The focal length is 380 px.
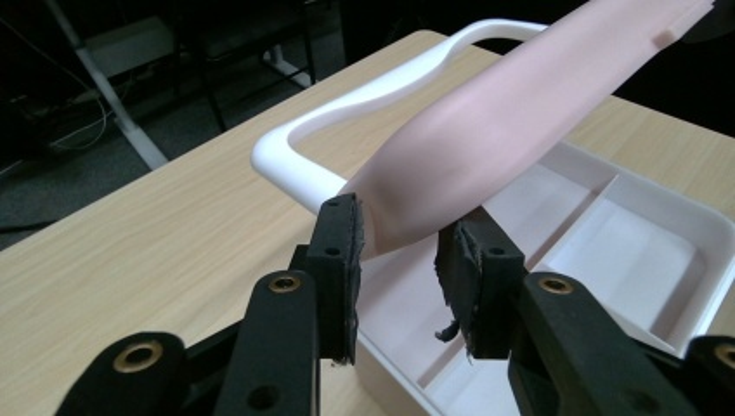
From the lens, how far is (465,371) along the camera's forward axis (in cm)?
20.7

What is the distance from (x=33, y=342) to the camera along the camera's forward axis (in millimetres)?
342

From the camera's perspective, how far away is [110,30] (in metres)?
1.438

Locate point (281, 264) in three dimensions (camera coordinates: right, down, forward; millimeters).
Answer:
(-88, 57, 384)

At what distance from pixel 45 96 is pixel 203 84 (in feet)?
3.229

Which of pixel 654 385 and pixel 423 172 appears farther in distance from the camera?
pixel 423 172

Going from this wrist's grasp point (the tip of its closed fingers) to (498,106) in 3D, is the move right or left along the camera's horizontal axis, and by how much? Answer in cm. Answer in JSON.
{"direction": "right", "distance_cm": 2.1}

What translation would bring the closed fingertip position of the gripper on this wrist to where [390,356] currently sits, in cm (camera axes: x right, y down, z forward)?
(0.4, 7.7, 10.0)

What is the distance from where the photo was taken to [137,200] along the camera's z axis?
457mm

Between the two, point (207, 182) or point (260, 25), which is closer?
point (207, 182)

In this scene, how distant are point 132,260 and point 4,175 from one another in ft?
5.343

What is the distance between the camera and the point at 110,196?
0.462 m

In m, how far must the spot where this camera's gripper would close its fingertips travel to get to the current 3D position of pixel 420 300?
0.137

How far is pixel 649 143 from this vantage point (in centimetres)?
47.5

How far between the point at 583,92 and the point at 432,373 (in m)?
0.164

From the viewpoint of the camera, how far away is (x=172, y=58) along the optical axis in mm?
1851

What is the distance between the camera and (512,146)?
0.287ft

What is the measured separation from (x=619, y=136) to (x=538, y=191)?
11.43 inches

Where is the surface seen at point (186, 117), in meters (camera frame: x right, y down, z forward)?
(-0.821, -0.413, 1.697)

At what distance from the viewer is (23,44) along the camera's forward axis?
1479 mm

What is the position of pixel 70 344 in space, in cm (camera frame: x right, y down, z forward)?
(-27.0, 12.3, 33.8)

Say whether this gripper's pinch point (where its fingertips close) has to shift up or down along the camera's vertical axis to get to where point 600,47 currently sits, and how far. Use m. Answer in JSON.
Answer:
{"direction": "up", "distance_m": 0.051}

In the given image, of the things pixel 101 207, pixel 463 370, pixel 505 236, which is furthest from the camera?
pixel 101 207

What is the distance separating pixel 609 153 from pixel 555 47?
448 mm

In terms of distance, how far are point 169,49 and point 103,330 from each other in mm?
1555

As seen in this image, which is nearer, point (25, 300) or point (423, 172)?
point (423, 172)

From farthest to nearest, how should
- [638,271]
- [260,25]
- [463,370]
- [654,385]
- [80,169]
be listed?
[80,169], [260,25], [638,271], [463,370], [654,385]
